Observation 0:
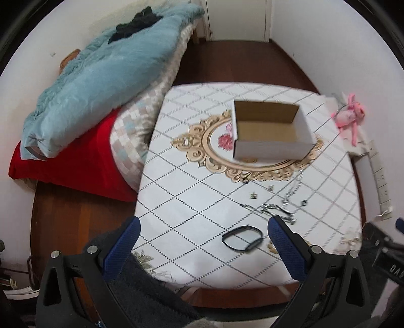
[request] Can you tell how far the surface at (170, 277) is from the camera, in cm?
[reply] around 24.3 centimeters
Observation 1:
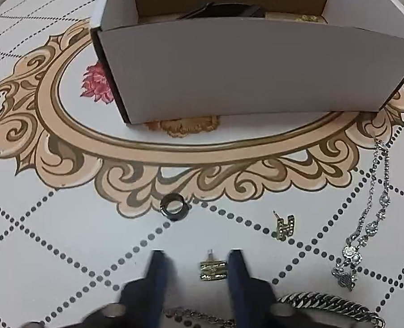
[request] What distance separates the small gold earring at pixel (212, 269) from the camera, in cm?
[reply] around 12.1 centimeters
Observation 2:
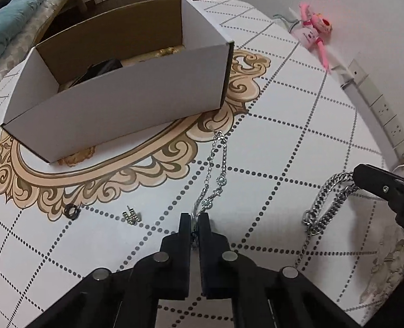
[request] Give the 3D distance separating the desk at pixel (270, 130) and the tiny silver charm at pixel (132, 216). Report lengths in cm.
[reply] around 13.4 centimeters
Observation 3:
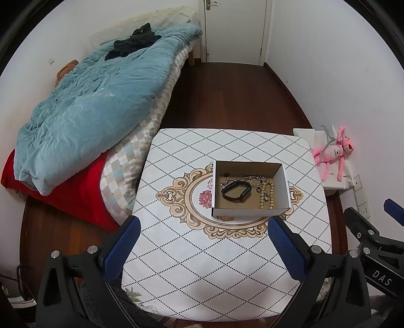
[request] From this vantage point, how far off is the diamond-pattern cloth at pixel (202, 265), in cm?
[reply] around 30.1 centimeters
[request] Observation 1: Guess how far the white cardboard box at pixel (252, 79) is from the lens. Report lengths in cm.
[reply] around 13.2 centimeters
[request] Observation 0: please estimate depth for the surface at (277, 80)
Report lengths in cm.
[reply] around 107.7 centimeters
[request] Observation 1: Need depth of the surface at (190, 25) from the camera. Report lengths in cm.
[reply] around 9.9 centimeters
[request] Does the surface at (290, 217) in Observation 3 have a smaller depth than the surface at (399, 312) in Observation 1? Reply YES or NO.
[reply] NO
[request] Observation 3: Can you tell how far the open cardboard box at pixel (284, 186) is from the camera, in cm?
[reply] around 32.9 centimeters
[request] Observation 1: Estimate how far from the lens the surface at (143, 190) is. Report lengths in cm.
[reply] around 13.8 centimeters
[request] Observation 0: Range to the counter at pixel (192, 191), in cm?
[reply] around 31.2 centimeters
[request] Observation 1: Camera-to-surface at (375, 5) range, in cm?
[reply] around 13.8 centimeters
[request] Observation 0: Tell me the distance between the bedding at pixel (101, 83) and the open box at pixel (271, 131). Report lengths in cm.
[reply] around 47.9 centimeters
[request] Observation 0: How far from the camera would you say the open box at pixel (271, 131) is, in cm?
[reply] around 34.8 centimeters
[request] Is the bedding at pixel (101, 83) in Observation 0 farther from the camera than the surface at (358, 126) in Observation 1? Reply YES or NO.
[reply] YES
